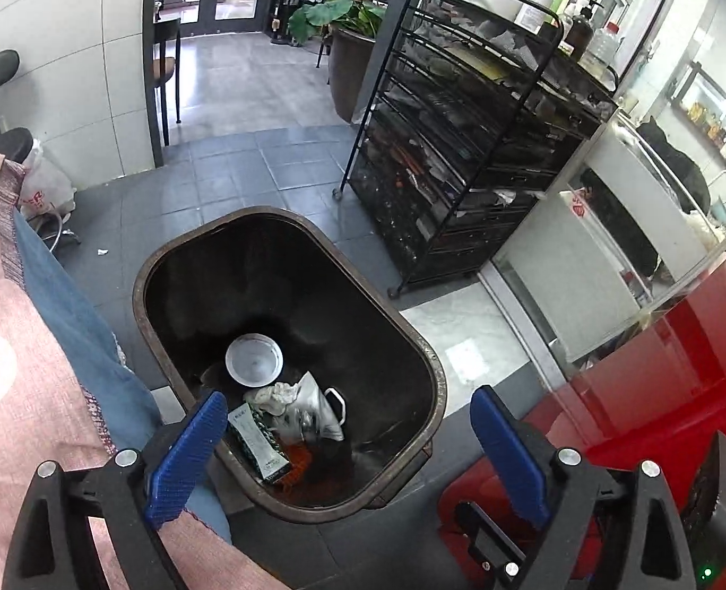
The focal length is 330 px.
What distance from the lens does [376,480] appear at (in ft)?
0.745

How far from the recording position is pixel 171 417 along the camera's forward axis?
24.45 inches

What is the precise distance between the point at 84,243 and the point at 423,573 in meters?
1.393

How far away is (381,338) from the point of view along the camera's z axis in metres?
0.342

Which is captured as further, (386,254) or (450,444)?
(386,254)

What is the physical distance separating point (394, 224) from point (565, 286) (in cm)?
60.1

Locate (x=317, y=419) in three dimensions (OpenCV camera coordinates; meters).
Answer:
(-0.067, 0.188, 0.463)

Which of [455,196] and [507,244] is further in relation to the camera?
[507,244]

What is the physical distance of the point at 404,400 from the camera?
1.134ft

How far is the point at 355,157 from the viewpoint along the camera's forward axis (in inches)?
41.68

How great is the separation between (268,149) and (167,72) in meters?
0.654

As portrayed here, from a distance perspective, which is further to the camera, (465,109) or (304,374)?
(465,109)

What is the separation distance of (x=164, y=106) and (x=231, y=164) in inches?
19.93

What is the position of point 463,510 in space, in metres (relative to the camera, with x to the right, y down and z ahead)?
(0.053, 0.110, 0.135)

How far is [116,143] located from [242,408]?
1096 millimetres

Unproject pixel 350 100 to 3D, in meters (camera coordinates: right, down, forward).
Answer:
(-0.063, -1.135, 1.657)

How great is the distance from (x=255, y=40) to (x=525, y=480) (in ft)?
13.267

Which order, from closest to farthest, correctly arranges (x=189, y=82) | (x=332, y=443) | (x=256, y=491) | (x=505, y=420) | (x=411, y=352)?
(x=505, y=420), (x=256, y=491), (x=411, y=352), (x=332, y=443), (x=189, y=82)

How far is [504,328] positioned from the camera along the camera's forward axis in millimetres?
1057

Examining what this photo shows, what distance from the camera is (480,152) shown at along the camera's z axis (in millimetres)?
609

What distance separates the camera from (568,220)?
862mm

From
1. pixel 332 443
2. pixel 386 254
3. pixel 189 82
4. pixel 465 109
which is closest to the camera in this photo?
pixel 332 443

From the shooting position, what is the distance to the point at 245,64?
2.150 meters
